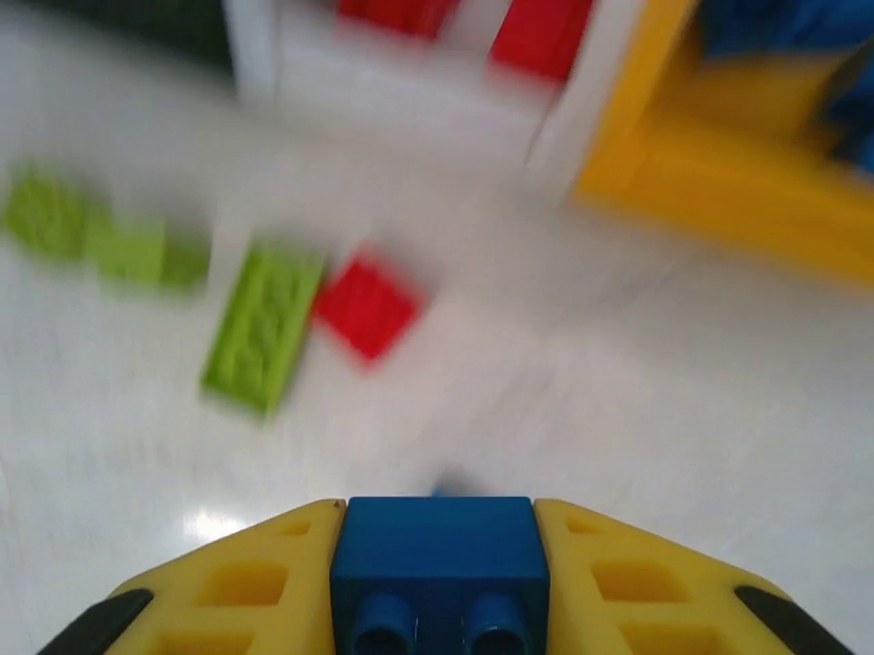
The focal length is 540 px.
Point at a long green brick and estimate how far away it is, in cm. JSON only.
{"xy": [256, 348], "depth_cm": 20.6}
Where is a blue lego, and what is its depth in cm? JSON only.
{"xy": [434, 576], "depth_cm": 6.7}
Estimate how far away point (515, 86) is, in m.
0.163
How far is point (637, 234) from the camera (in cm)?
19.9
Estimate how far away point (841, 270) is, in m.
0.159
